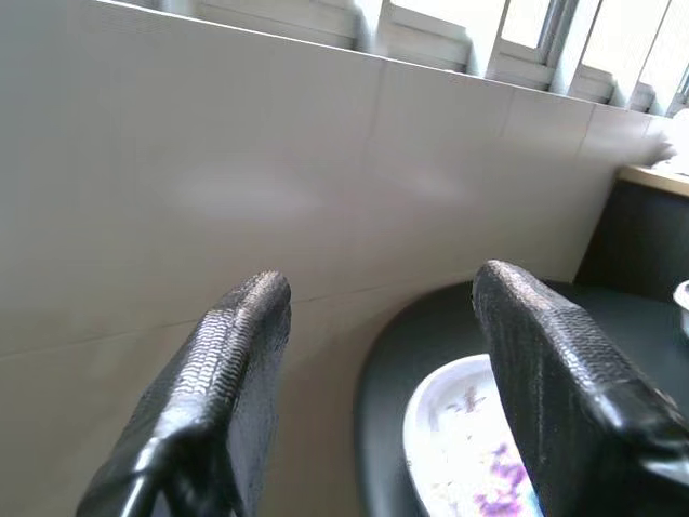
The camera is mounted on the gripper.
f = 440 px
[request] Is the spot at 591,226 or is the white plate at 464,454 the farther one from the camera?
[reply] The spot at 591,226.
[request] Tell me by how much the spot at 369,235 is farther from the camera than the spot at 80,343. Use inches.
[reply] About 4.6 inches.
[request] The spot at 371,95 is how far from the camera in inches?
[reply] About 15.1 inches.
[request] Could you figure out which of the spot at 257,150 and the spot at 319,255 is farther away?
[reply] The spot at 319,255.
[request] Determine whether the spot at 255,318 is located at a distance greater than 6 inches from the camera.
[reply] No.
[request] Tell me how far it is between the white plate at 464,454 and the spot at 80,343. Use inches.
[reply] About 11.6 inches.
